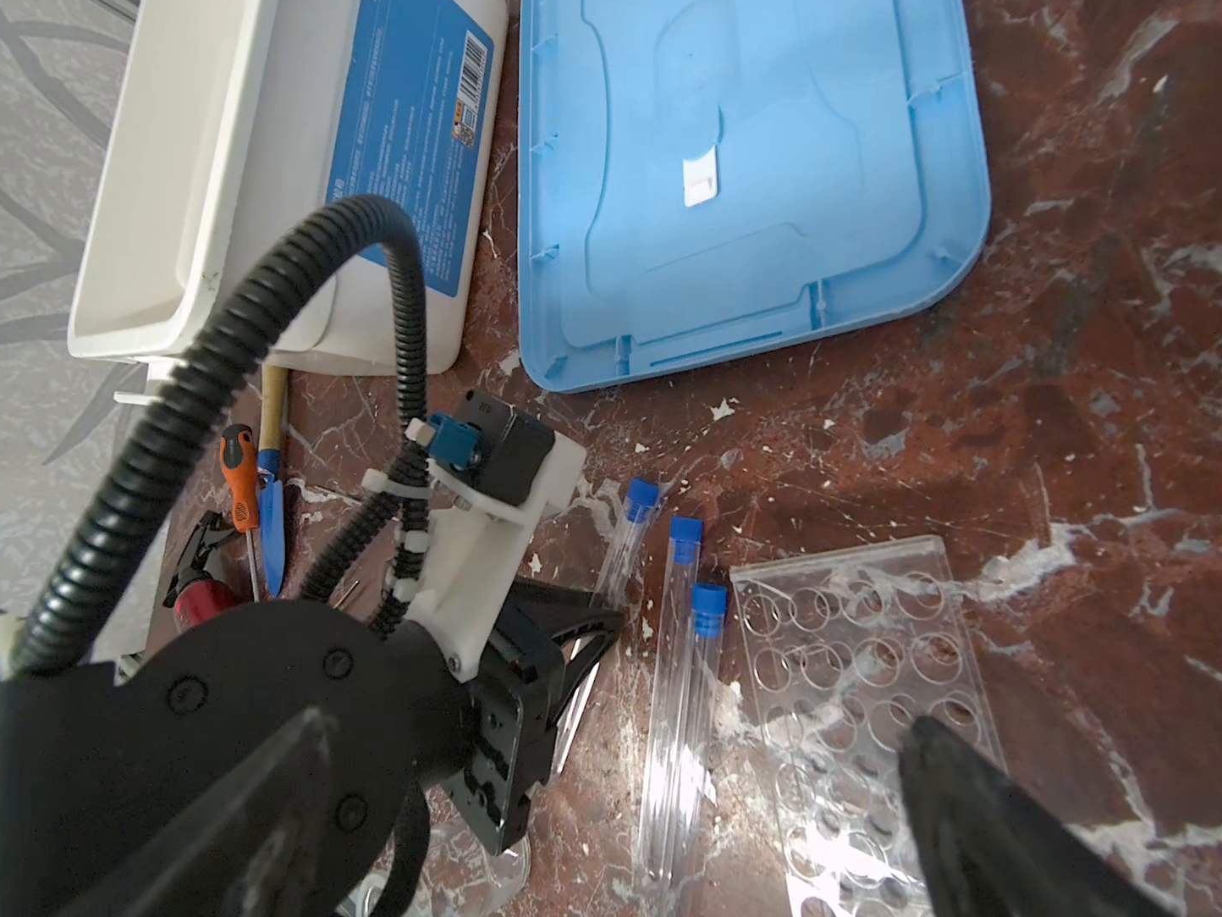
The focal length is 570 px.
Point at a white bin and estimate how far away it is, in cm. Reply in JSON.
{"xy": [314, 68], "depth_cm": 30.7}
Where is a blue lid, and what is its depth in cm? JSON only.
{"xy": [748, 89], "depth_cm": 29.8}
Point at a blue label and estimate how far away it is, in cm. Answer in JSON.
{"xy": [421, 54], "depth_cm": 36.6}
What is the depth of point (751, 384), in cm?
27.9
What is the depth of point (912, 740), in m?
0.091
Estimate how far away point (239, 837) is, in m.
0.072
